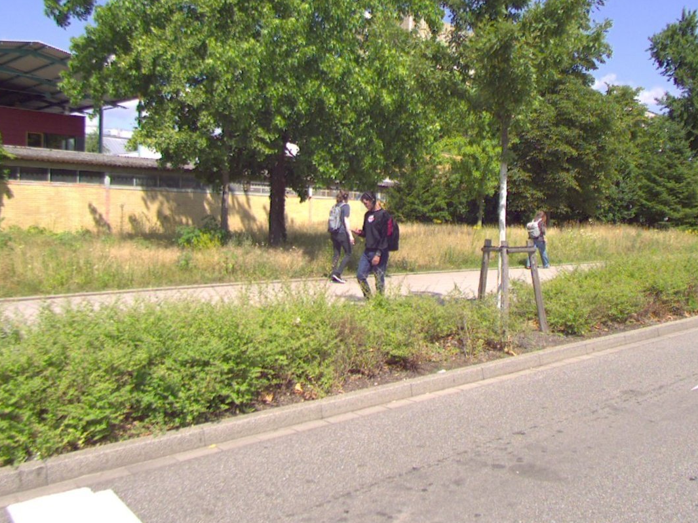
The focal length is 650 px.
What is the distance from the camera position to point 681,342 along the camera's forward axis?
841 centimetres

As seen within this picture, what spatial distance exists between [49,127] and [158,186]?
24.8 metres

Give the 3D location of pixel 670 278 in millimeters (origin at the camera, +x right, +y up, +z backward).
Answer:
(5007, -254, -10101)

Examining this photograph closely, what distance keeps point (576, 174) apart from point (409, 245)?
57.4ft

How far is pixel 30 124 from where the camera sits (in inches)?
1761

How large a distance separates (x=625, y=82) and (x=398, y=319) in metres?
46.0

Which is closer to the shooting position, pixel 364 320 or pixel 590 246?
pixel 364 320

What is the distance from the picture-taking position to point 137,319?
525 cm

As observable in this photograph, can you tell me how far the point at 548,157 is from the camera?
27946mm

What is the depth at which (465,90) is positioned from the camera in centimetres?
816

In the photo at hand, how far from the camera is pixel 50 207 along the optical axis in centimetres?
2286

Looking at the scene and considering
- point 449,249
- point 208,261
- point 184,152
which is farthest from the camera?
point 449,249

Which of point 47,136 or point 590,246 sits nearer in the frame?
point 590,246

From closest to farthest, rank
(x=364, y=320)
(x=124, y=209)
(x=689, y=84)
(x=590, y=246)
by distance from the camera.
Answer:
(x=364, y=320) < (x=590, y=246) < (x=124, y=209) < (x=689, y=84)

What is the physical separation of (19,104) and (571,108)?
39605 millimetres

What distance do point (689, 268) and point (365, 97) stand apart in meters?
6.71

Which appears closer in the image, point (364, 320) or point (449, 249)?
point (364, 320)

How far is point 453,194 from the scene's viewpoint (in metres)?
41.1

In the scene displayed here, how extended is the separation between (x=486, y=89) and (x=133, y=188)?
20.2 metres

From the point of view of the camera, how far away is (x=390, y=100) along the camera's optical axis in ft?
39.4

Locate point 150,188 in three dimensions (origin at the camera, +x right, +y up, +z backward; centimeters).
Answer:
(-780, 278, -2558)

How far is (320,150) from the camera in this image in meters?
13.4

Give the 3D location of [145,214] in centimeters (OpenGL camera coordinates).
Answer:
(-795, 180, -2554)
